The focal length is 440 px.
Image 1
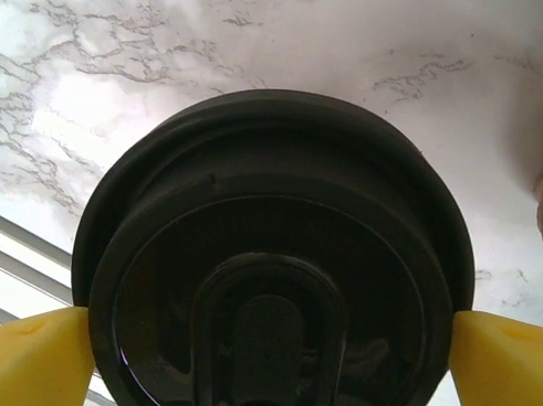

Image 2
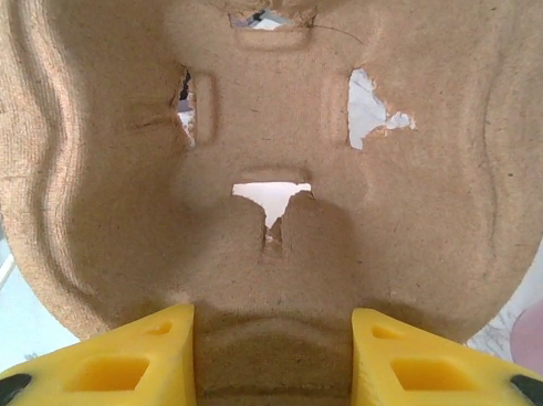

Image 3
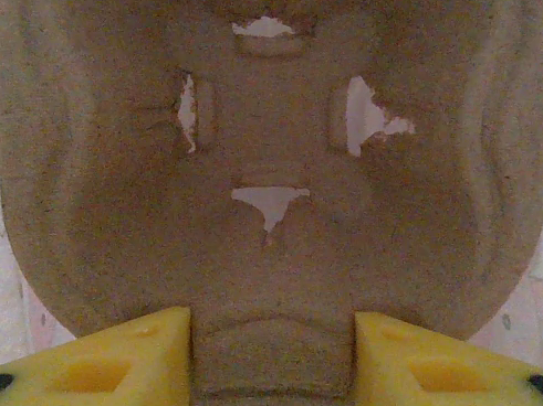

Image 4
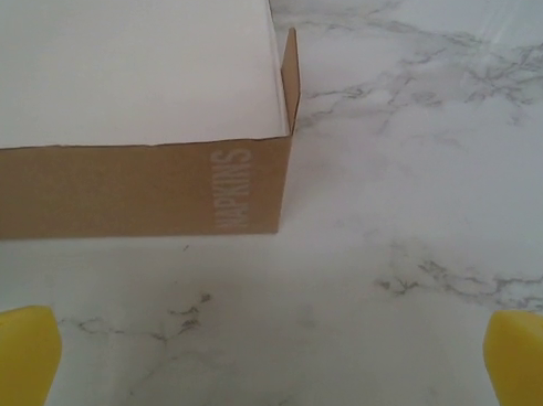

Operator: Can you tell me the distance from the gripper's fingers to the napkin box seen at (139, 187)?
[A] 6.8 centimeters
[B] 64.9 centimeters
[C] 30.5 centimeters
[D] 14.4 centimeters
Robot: A
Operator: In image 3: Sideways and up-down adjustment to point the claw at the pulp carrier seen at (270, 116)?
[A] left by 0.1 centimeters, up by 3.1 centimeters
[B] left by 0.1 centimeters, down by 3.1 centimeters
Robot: A
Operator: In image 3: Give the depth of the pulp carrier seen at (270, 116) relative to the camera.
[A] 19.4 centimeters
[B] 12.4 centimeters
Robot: B
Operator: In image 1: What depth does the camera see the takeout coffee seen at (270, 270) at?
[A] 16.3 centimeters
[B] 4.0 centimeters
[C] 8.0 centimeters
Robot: C
